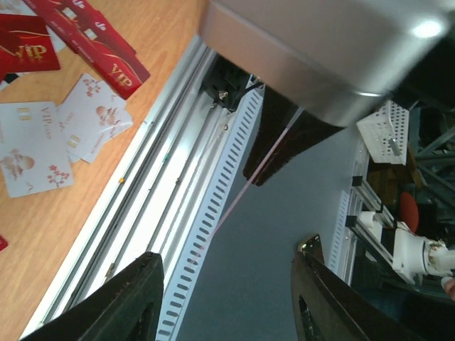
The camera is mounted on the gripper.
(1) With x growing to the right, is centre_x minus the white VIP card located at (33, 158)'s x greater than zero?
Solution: yes
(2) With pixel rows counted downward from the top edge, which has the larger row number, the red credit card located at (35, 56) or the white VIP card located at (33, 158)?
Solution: the white VIP card
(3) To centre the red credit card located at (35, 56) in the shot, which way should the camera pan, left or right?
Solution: left
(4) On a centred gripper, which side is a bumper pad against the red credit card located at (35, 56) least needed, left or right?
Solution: right
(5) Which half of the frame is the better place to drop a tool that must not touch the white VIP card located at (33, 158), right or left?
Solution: right
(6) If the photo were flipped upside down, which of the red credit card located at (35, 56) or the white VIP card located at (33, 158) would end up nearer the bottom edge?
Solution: the red credit card
